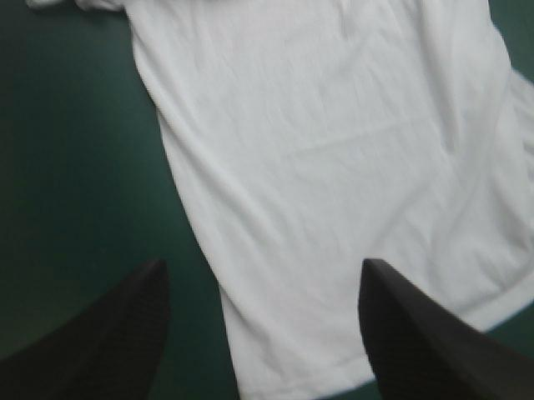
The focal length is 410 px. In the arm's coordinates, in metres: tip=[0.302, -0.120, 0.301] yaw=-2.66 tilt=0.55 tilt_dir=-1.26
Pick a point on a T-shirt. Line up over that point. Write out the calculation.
T-shirt: pixel (333, 166)
Where the gripper would land: (238, 266)
Error right in the picture ≈ 0.085 m
Error up in the picture ≈ 0.084 m
Picture right, in the arm's axes = (cos(yaw), sin(yaw)) = (cos(-2.66), sin(-2.66)) = (-0.886, -0.463)
Picture up, in the arm's axes = (-sin(yaw), cos(yaw)) = (0.463, -0.886)
Move = error right × picture right + error up × picture up = 0.085 × (-0.886, -0.463) + 0.084 × (0.463, -0.886) = (-0.036, -0.114) m
Goal = tip + move = (0.302, -0.120) + (-0.036, -0.114) = (0.266, -0.234) m
Length of the move = √((-0.036)² + (-0.114)²) = 0.120 m
Already lined up (within 0.02 m)? 0.120 ≥ 0.02, so no
